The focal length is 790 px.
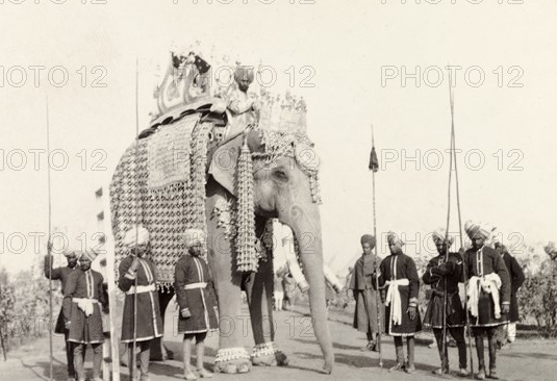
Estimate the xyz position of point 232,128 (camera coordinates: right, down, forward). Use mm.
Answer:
(-581, -786, 9977)

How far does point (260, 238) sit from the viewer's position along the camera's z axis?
1008 centimetres

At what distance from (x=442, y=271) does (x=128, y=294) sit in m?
3.66

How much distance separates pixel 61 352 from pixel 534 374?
7.04m

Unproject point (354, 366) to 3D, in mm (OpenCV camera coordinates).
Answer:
(954, 2214, 9863)

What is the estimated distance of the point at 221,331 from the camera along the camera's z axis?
9428 millimetres

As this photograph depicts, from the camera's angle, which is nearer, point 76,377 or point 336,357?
point 76,377

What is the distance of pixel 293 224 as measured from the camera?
934 cm

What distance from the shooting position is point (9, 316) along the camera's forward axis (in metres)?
13.1

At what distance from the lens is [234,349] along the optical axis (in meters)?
9.33

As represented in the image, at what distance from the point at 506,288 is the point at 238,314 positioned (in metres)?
3.18

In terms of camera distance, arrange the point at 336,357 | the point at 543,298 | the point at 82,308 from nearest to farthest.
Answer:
the point at 82,308 → the point at 336,357 → the point at 543,298

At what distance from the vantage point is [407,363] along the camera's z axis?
955 cm

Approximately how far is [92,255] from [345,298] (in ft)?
43.7

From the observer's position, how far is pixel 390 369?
952 cm

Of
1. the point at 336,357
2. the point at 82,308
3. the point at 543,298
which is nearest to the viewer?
the point at 82,308

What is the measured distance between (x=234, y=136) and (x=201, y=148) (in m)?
0.44

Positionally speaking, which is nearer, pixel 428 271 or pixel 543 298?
pixel 428 271

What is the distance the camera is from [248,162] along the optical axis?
31.5 feet

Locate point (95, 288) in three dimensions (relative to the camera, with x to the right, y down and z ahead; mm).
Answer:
(-2072, 1112, 8877)

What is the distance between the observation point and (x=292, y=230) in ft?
30.9

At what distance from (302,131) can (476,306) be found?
299 centimetres

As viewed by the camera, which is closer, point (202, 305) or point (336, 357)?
point (202, 305)
